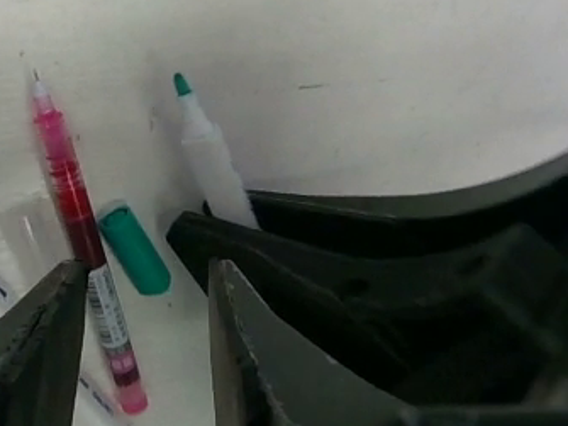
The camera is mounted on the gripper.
Answer this for the image: the red-ink pen at (x=77, y=214) closer to the camera than pixel (x=485, y=369)? -> No
Along the viewing direction, how far away is the green pen cap at (x=133, y=246) in inches? -> 8.4 inches
Can you tell how far pixel (x=350, y=211) is from the camera in inches? -> 7.7 inches
20 inches: is pixel (x=9, y=270) farther than that from the camera? -> No
From the viewpoint of this shot, is pixel (x=151, y=277) under 5 inches away? -> No
Estimate the camera's range to pixel (x=0, y=87). Use inches. -> 7.2 inches
Compute the depth of pixel (x=387, y=19) in camera coordinates. Use inches. -> 10.1 inches
